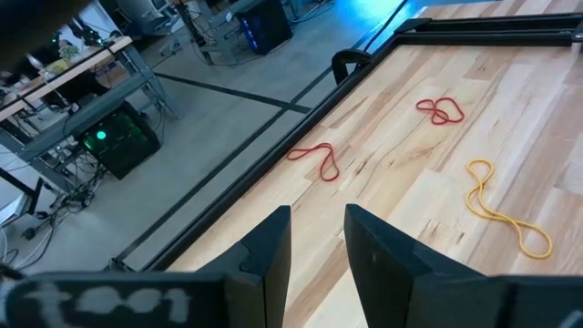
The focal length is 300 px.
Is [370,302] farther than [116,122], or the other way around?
[116,122]

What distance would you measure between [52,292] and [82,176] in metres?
3.482

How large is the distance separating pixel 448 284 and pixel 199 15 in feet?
12.965

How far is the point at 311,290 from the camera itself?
33.9cm

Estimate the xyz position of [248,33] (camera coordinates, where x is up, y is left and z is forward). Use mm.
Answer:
(1537, 520, 3383)

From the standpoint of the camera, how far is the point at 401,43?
66.8 cm

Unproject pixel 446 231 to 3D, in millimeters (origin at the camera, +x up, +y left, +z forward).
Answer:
(-73, -172, 330)

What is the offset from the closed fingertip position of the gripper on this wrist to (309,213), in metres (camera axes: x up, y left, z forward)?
(-0.047, -0.012, 0.310)

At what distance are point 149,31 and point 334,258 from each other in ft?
19.970

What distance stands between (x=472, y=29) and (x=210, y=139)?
221.1 cm

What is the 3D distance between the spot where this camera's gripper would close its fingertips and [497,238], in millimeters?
287

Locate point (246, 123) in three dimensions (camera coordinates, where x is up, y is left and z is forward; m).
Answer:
(0.367, 0.398, 2.500)

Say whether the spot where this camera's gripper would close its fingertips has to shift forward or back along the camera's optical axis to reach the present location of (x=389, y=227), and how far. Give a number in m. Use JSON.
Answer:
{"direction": "back", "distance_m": 0.025}

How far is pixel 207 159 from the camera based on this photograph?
231.8cm

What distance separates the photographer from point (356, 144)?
48.8cm

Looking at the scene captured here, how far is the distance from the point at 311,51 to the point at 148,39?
3.763 metres

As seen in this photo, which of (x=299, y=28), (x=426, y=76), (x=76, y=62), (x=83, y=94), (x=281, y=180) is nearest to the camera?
(x=281, y=180)

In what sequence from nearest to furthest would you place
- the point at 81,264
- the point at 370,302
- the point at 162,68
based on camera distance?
the point at 370,302 → the point at 81,264 → the point at 162,68

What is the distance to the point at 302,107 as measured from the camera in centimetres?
235.5

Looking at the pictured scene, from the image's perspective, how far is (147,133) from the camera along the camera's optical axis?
2.716 m

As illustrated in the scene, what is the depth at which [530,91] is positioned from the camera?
1.413 ft

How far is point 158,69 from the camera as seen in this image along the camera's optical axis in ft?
15.452

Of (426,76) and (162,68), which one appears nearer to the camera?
(426,76)

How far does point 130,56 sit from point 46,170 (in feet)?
4.180

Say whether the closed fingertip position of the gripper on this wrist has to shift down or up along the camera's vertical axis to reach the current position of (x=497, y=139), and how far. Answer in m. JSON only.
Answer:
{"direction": "up", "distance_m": 0.055}

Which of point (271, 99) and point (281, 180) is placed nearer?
point (281, 180)

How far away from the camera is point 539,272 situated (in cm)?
27.0
